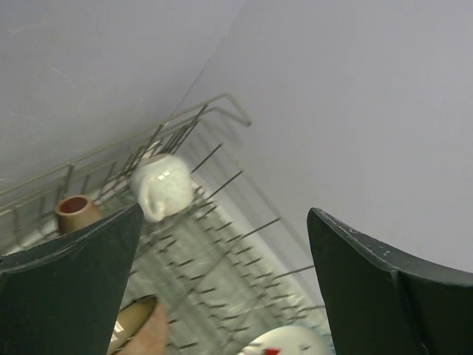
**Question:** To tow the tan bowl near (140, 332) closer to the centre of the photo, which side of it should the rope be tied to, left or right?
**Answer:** Right.

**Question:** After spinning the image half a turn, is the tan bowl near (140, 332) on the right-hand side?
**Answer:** Yes.

